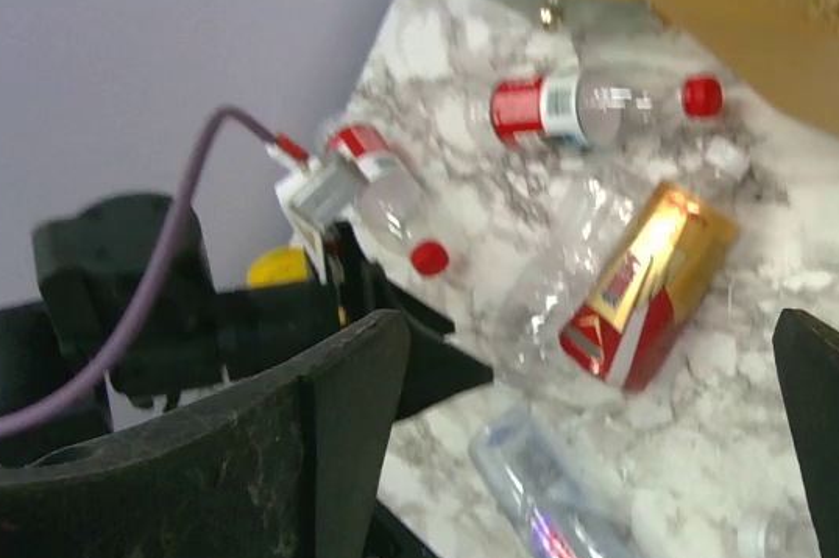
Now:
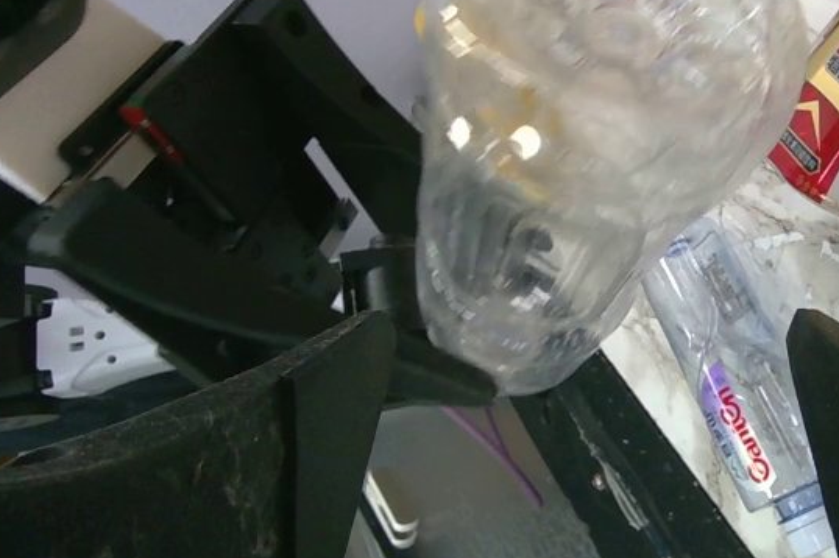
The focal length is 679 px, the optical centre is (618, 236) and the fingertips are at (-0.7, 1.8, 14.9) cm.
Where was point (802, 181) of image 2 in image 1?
[593, 368]
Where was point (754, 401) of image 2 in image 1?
[573, 542]
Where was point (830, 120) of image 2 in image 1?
[606, 329]
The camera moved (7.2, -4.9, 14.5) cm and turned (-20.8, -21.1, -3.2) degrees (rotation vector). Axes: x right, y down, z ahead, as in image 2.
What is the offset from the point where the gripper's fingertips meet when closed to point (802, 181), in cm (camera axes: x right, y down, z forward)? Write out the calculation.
In image 1: (593, 368)
Lens distortion: small
Corrected for the turn = (593, 368) rotated by (20.8, 21.1, 3.2) degrees = (853, 122)
Parallax in y = 122 - 181 = -59 px
Pixels from centre = 122 - 236 = -114 px
Depth = (focal length * move down - pixels from centre * move ahead) / parallax = (679 * (-4.9) - (-114) * 14.5) / (-59) = (-3327.1 - (-1653)) / (-59) = -1674.1 / (-59) = 28.4 cm
Right of the camera = (x - centre x) * depth / focal length = (802 - 618) * 28.4 / 679 = 7.7 cm
Down from the camera = (y - centre y) * depth / focal length = (181 - 236) * 28.4 / 679 = -2.3 cm
Offset = (right, down, depth) - fingertips = (7.7, -2.3, 28.4) - (-0.7, 1.8, 14.9) = (8.4, -4.1, 13.5) cm
Between the fingers? no
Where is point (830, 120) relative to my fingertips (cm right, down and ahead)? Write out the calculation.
In image 1: (606, 329)
Lens distortion: small
Corrected for the turn = (606, 329) rotated by (20.8, 21.1, 3.2) degrees = (873, 81)
Parallax in x = 873 - 830 = 43 px
Pixels from centre = 873 - 618 = 255 px
Depth = (focal length * move right - pixels from centre * move ahead) / parallax = (679 * 7.2 - 255 * 14.5) / 43 = (4888.8 - 3697.5) / 43 = 1191.3 / 43 = 27.7 cm
Right of the camera = (x - centre x) * depth / focal length = (830 - 618) * 27.7 / 679 = 8.6 cm
Down from the camera = (y - centre y) * depth / focal length = (120 - 236) * 27.7 / 679 = -4.7 cm
Offset = (right, down, depth) - fingertips = (8.6, -4.7, 27.7) - (-0.7, 1.8, 14.9) = (9.3, -6.5, 12.8) cm
Between the fingers? no
